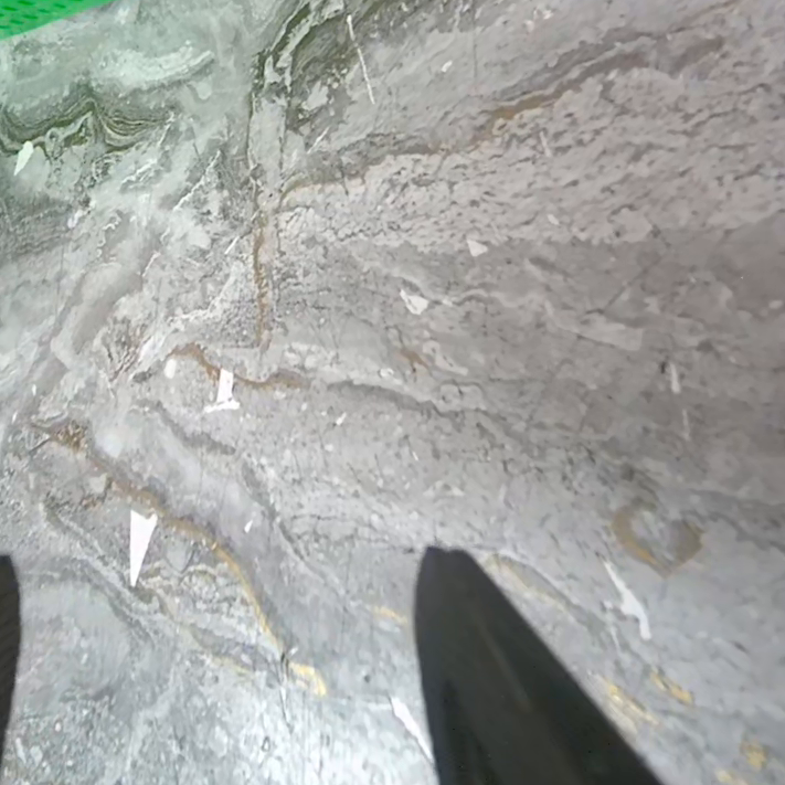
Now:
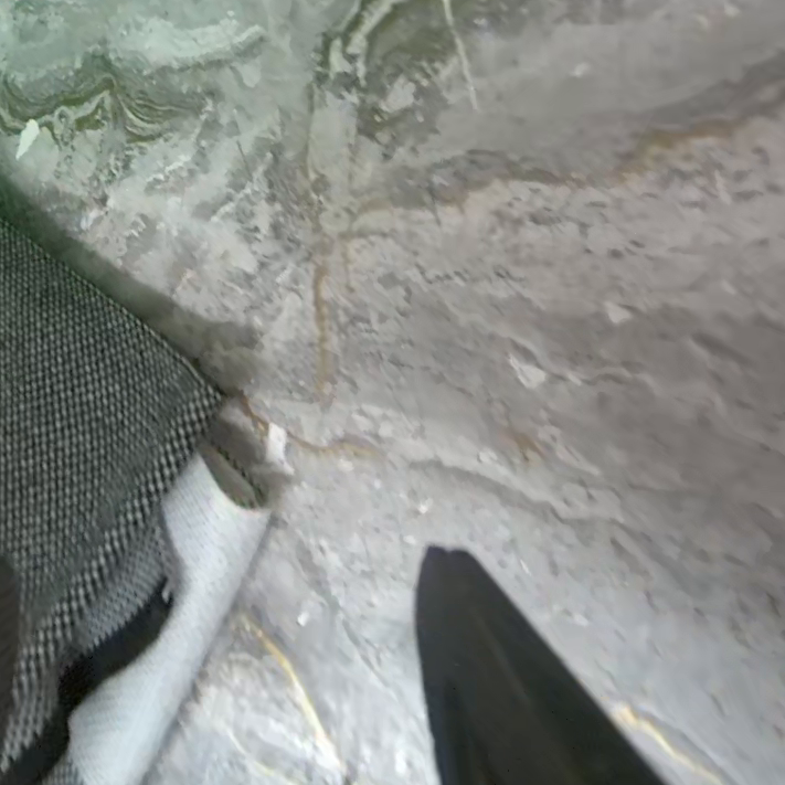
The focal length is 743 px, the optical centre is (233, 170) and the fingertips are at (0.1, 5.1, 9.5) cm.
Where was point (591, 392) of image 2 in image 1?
[460, 311]
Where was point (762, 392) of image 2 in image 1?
[578, 295]
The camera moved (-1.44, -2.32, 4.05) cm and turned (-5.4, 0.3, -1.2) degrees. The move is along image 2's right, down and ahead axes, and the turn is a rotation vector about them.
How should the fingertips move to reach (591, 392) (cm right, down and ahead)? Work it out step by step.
Same point in image 1: (460, 311)
Lens distortion: small
With the camera's turn undone = (460, 311) rotated by (5.4, -0.3, 1.2) degrees = (450, 244)
Disparity in y = 244 - 392 = -148 px
Pixels from centre = 244 - 170 = 74 px
Depth = (focal length × move down - pixels from centre × move ahead) / disparity = (743 × (-2.32) - 74 × 4.05) / (-148) = (-1723.76 - 299.7) / (-148) = -2023.46 / (-148) = 13.7 cm
Right of the camera ≈ 6.6 cm
Down from the camera ≈ 3.8 cm
From the fingertips = (right, down, depth) - fingertips = (6.6, 3.8, 13.7) - (0.1, 5.1, 9.5) = (6.5, -1.3, 4.2) cm
Between the fingers? no
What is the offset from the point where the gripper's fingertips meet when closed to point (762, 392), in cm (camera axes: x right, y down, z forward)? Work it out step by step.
Same point in image 1: (578, 295)
Lens distortion: small
With the camera's turn undone = (578, 295) rotated by (5.4, -0.3, 1.2) degrees = (567, 231)
Disparity in x = 567 - 762 = -195 px
Pixels from centre = 567 - 233 = 334 px
Depth = (focal length × move right - pixels from centre × move ahead) / disparity = (743 × (-1.44) - 334 × 4.05) / (-195) = (-1069.92 - 1352.7) / (-195) = -2422.62 / (-195) = 12.4 cm
Right of the camera ≈ 8.9 cm
Down from the camera ≈ 3.5 cm
From the fingertips = (right, down, depth) - fingertips = (8.9, 3.5, 12.4) - (0.1, 5.1, 9.5) = (8.8, -1.6, 2.9) cm
Between the fingers? no
